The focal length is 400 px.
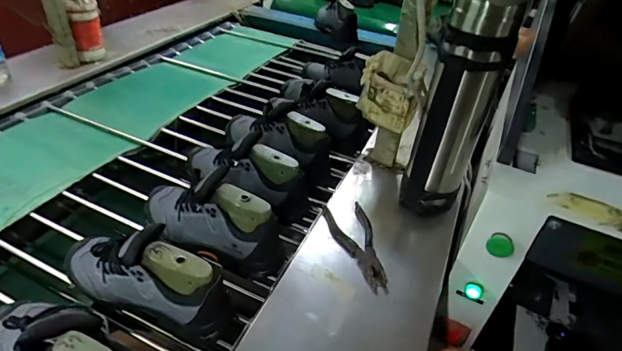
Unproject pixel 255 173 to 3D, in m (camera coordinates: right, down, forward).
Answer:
(-0.105, -0.003, 0.747)

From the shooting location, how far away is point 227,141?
967mm

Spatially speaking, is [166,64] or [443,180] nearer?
[443,180]

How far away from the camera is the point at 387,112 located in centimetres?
77.9

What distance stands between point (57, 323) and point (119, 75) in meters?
1.028

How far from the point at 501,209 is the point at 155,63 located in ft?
4.016

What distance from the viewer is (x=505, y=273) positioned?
0.696m

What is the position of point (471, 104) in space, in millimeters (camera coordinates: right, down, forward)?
(271, -119, 676)

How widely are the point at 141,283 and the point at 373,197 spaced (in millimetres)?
502

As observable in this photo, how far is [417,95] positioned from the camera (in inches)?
28.29

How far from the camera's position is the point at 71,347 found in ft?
1.404

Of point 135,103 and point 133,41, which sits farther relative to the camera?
point 133,41

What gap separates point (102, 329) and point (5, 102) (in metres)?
0.900

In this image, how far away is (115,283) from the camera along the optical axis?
569 mm

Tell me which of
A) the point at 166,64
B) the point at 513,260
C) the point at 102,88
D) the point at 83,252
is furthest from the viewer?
the point at 166,64

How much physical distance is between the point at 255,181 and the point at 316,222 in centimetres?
14.2

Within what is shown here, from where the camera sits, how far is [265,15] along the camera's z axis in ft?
6.560

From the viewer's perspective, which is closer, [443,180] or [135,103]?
[443,180]

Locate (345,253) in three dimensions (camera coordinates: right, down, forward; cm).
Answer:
(6.0, 13.5, 69.1)

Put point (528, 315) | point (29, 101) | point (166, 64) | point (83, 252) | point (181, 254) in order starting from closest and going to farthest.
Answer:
point (181, 254) < point (83, 252) < point (528, 315) < point (29, 101) < point (166, 64)

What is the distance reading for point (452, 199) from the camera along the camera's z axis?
0.811m

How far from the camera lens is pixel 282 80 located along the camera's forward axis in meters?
1.362

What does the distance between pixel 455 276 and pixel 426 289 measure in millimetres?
93
